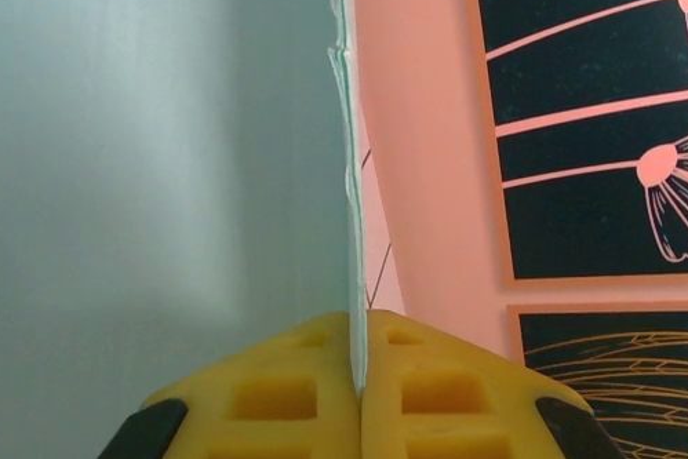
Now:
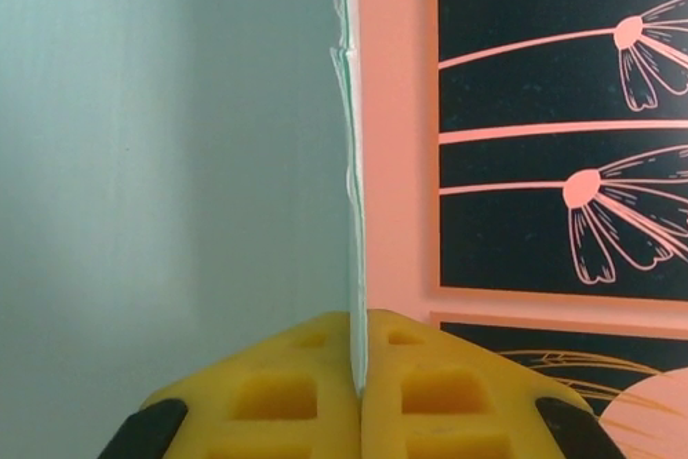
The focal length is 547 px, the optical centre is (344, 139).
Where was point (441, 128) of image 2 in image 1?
[497, 121]
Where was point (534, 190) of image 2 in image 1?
[604, 173]
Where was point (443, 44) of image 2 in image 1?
[488, 34]
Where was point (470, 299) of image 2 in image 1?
[548, 289]
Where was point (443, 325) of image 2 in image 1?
[522, 317]
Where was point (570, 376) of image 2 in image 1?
[662, 356]
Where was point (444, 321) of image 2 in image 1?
[523, 313]
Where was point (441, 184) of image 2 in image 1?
[504, 177]
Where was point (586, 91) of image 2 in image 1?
[652, 63]
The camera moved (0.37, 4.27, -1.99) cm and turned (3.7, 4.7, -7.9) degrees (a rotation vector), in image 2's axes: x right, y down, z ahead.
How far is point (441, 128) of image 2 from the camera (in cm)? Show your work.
Same point in image 1: (497, 121)
Lens distortion: small
Without the rotation = (497, 121) rotated by (-3.7, -4.7, 7.9) degrees = (448, 174)
Disparity in y = 174 - 128 = 46 px
Pixels from centre = 174 - 139 = 35 px
Depth = (focal length * move down - pixels from centre * move ahead) / disparity = (547 * 4.27 - 35 * (-1.99)) / 46 = (2335.69 - (-69.65)) / 46 = 2405.34 / 46 = 52.3 cm
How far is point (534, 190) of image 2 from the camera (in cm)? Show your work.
Same point in image 1: (604, 173)
Lens distortion: small
Without the rotation = (604, 173) rotated by (-3.7, -4.7, 7.9) degrees = (544, 238)
Disparity in y = 238 - 190 = 48 px
Pixels from centre = 238 - 139 = 99 px
Depth = (focal length * move down - pixels from centre * move ahead) / disparity = (547 * 4.27 - 99 * (-1.99)) / 48 = (2335.69 - (-197.01)) / 48 = 2532.7 / 48 = 52.8 cm
